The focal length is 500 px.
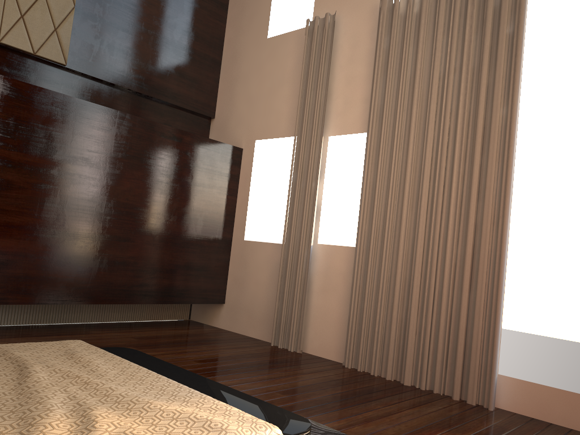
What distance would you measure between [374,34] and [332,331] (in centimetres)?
280

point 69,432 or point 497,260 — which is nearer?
point 69,432

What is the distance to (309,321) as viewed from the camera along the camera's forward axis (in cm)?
483

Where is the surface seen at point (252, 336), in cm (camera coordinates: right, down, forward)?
(-39, 126, 531)

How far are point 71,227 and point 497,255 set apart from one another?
3.48 metres

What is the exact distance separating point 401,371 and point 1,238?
132 inches

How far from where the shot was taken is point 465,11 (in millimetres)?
4054

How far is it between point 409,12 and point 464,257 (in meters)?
2.19

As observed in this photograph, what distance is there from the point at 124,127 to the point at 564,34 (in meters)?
3.93

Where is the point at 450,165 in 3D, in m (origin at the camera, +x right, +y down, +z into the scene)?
(1.28, -0.41, 4.01)

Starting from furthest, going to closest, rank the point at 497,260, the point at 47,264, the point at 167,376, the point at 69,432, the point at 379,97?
the point at 379,97, the point at 47,264, the point at 497,260, the point at 167,376, the point at 69,432

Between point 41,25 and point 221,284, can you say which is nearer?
point 41,25

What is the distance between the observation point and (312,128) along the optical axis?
5.03m

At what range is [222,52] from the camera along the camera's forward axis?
627cm

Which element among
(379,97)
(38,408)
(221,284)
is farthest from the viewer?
(221,284)

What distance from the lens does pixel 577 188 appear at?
13.1 ft

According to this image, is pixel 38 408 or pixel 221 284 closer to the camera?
pixel 38 408

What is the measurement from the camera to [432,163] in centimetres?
410

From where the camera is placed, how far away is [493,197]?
12.2ft

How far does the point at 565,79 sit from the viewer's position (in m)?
4.14

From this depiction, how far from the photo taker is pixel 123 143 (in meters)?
4.69

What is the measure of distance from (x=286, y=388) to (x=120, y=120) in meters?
2.85

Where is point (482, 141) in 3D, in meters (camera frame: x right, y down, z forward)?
(1.48, -0.58, 3.86)
